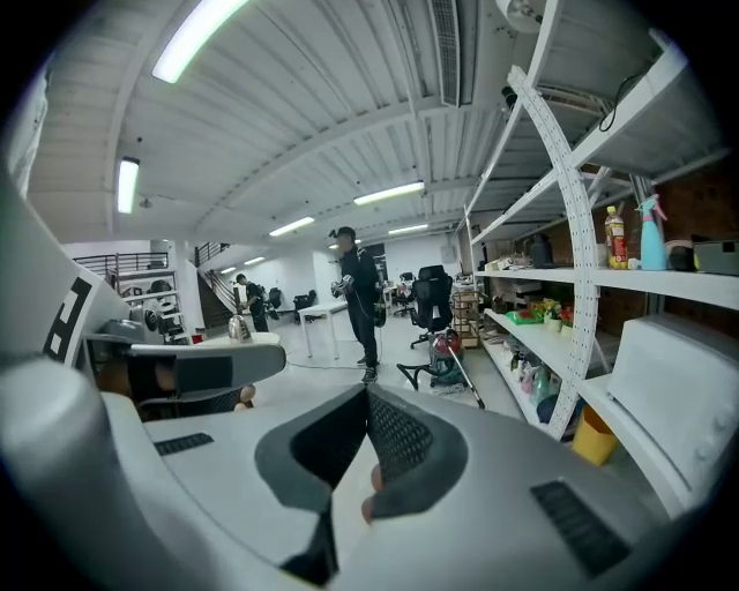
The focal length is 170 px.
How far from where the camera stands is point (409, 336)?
10.056 ft

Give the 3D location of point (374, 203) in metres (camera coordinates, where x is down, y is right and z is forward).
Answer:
(-2.142, 0.170, 3.648)

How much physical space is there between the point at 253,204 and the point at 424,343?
13.110 ft

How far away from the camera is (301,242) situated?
201.83 inches

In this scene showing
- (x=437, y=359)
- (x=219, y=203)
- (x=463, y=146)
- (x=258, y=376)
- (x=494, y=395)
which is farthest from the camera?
(x=219, y=203)

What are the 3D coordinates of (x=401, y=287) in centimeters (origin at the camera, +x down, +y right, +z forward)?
(-30.4, 95.4, 482.7)

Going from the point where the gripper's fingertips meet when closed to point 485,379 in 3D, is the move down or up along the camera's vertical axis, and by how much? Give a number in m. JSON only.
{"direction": "down", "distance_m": 0.732}

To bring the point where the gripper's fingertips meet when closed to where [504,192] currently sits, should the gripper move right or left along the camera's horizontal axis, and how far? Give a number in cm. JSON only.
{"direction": "right", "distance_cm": 146.0}

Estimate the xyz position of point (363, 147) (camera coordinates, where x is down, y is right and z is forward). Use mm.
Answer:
(-2092, -54, 1966)

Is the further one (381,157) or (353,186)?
(353,186)

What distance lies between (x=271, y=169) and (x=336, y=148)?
910 mm

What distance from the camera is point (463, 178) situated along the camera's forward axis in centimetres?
278.5

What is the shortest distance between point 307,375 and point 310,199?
10.566 feet

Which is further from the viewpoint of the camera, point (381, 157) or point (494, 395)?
point (381, 157)

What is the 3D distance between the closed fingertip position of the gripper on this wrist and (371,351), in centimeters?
197.0

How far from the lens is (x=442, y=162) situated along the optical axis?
2.351 meters

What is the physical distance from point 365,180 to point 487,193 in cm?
214.7

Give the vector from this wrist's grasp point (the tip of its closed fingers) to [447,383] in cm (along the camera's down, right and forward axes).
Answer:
(74.0, 75.6, 135.2)

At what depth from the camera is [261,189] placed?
2425 mm

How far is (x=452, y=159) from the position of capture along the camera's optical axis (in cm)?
226.9

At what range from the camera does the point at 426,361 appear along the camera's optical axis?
205.4cm

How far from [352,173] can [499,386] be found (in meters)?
3.485

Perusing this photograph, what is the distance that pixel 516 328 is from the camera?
107.6 centimetres

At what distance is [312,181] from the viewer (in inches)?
102.17

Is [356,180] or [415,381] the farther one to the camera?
[356,180]

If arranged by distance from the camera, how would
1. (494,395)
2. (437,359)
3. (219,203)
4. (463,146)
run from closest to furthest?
1. (494,395)
2. (437,359)
3. (463,146)
4. (219,203)

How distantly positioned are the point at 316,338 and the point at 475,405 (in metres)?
3.026
